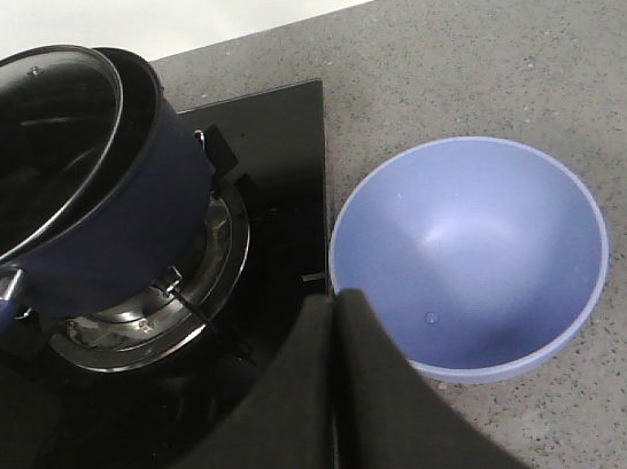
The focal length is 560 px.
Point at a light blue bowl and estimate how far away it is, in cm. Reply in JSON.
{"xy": [471, 240], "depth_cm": 37.1}
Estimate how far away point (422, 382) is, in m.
0.079
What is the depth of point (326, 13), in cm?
60.4
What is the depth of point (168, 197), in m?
0.345
